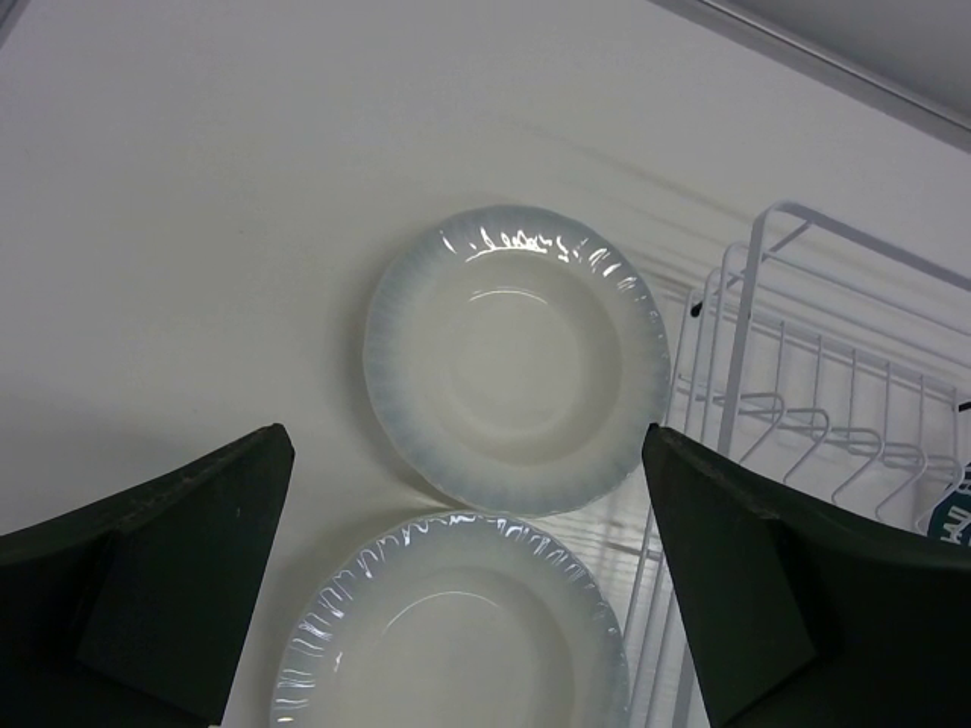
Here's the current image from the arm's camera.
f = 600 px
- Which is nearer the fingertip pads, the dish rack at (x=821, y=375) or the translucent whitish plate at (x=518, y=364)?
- the translucent whitish plate
